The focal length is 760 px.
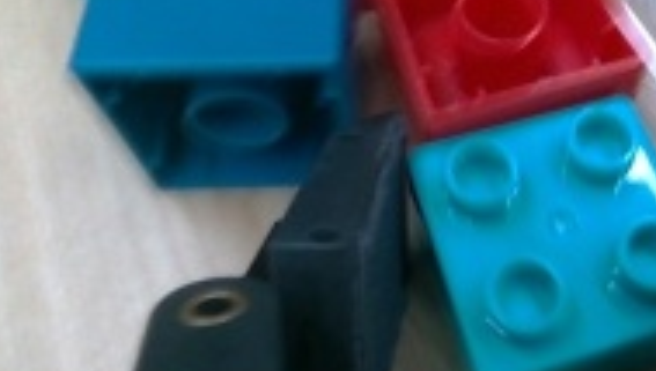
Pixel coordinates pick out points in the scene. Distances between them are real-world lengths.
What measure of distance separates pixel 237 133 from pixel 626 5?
0.071 m

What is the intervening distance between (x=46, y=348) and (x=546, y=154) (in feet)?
0.236

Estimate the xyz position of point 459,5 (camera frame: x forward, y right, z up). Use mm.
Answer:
(101, 18, 25)

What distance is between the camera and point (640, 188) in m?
0.081

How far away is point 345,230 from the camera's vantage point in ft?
0.225

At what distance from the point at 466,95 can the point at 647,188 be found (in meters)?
0.032

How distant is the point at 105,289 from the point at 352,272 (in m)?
0.059

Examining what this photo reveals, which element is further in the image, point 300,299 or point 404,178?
point 404,178

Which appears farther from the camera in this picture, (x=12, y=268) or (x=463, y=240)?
(x=12, y=268)

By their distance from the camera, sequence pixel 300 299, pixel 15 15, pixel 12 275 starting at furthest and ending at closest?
pixel 15 15 > pixel 12 275 > pixel 300 299

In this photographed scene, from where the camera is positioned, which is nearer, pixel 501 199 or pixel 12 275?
pixel 501 199

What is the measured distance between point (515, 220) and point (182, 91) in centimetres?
5.0

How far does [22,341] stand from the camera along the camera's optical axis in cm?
11.4

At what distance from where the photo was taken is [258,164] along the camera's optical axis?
0.382 ft

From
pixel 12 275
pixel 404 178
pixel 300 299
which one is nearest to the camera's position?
pixel 300 299

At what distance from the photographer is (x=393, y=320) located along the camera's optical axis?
84 mm

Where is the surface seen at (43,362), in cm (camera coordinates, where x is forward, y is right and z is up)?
(11.3, -3.7, -2.3)

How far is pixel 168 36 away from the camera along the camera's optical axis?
0.314ft

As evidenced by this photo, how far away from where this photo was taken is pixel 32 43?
0.138 m

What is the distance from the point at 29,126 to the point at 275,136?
1.75 inches

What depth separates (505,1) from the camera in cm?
10.4

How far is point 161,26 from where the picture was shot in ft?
0.317

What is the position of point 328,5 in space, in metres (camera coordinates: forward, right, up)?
(0.095, 0.000, 0.023)
